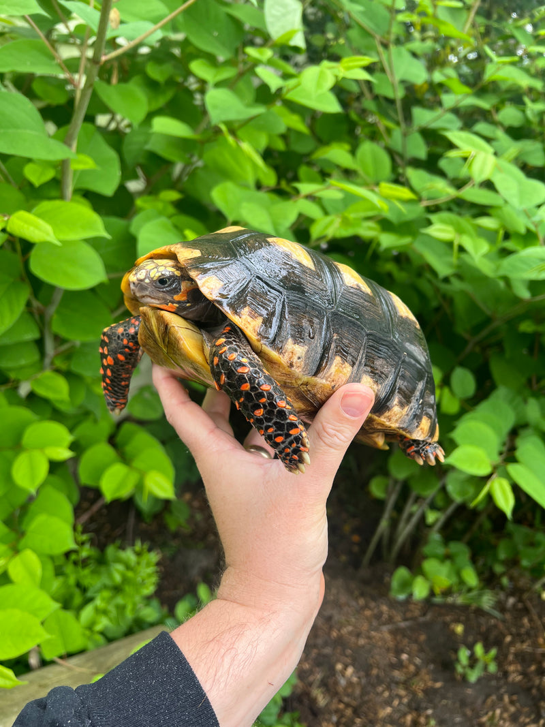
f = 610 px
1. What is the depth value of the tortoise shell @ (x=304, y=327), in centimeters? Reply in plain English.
The distance from the camera to the tortoise shell @ (x=304, y=327) is 33.7 centimeters.
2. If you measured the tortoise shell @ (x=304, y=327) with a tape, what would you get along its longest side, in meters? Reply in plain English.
The estimated length of the tortoise shell @ (x=304, y=327) is 0.180 meters.
